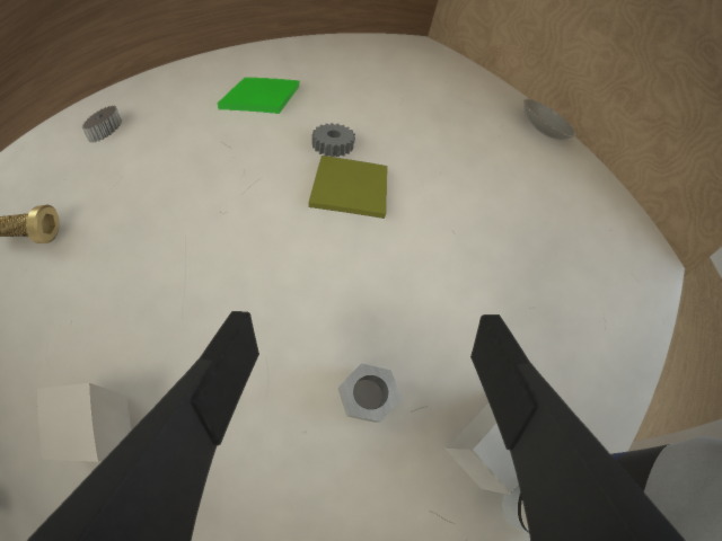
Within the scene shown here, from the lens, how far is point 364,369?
0.136m

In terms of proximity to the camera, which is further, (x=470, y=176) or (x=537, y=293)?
(x=470, y=176)

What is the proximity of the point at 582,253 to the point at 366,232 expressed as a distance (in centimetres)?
20.7

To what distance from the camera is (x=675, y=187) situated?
0.254 meters

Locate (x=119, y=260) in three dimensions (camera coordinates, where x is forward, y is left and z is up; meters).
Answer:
(0.155, 0.164, 0.006)

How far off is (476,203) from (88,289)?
300 mm

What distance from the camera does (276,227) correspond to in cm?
18.7

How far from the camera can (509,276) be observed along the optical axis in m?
0.195

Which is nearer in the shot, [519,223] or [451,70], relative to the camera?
[519,223]

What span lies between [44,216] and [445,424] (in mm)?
325

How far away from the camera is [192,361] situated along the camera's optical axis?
13.5 centimetres

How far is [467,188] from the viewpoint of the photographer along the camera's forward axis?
0.776ft

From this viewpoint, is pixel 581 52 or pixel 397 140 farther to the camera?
pixel 581 52

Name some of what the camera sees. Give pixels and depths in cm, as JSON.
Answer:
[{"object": "block", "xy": [485, 454], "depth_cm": 10.6}, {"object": "bolt", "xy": [36, 224], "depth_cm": 12.6}, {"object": "gear", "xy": [333, 143], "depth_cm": 22.2}, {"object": "tile", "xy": [350, 187], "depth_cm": 20.7}, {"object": "nut", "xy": [384, 384], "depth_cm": 13.7}, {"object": "bowl", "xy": [548, 118], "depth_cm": 36.1}]

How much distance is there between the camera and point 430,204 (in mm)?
218

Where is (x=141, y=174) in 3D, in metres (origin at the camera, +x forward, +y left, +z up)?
(0.196, 0.186, 0.082)

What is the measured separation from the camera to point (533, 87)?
403 mm

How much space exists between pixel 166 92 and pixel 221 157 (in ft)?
0.621
